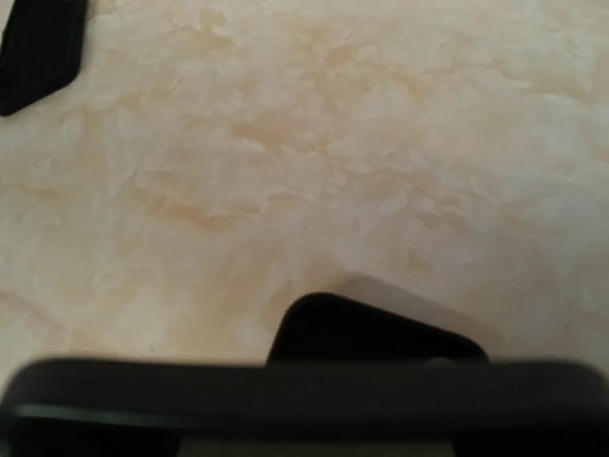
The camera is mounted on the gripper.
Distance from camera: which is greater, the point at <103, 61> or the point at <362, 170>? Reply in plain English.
Farther: the point at <103, 61>
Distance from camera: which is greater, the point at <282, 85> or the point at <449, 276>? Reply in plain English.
Farther: the point at <282, 85>
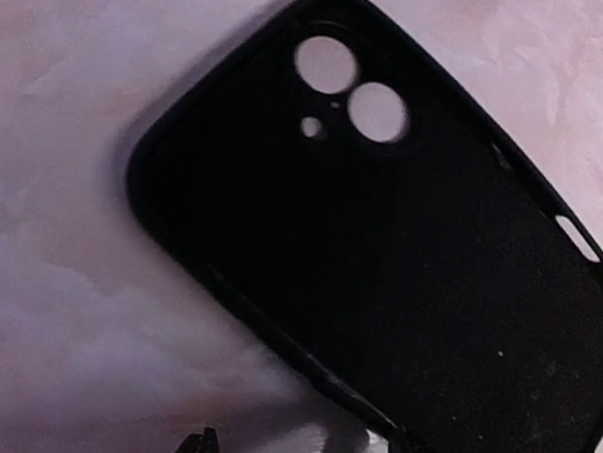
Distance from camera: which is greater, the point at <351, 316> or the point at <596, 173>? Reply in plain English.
Farther: the point at <596, 173>
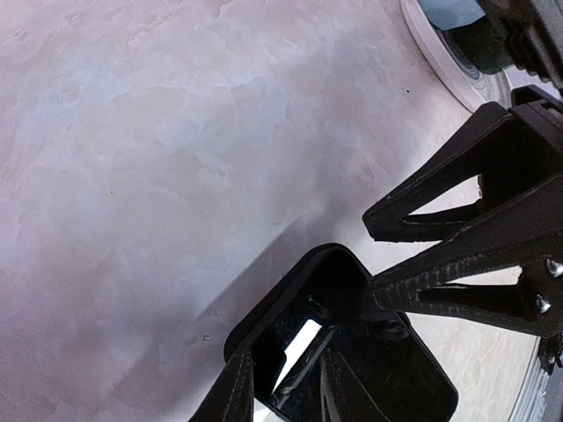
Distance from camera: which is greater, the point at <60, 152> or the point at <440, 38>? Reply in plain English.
Farther: the point at <440, 38>
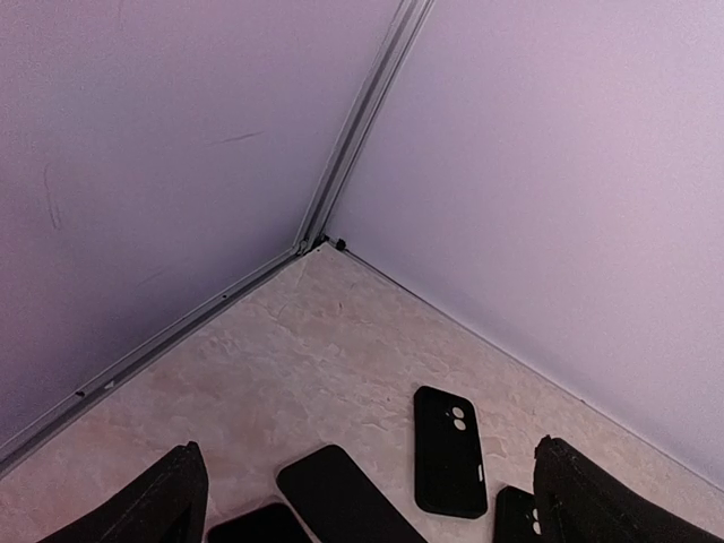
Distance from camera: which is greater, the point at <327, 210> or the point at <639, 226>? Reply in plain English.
Farther: the point at <327, 210>
